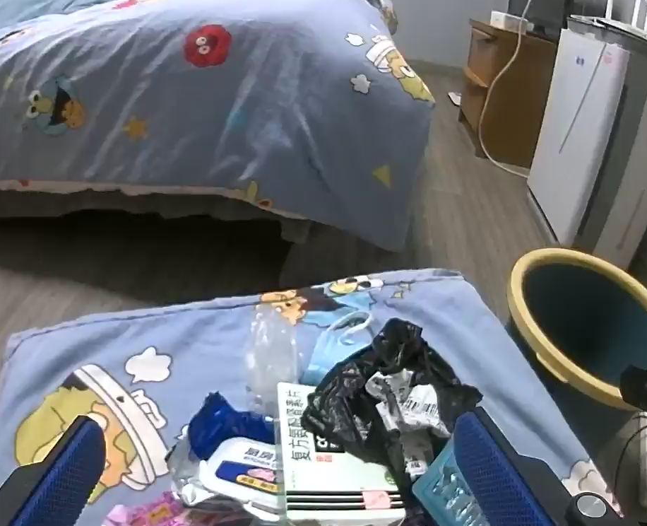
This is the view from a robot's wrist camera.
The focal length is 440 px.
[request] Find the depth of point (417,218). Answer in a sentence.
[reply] It's 1104 mm away.
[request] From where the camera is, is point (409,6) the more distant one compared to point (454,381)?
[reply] yep
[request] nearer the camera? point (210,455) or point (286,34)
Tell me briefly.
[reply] Point (210,455), I think.
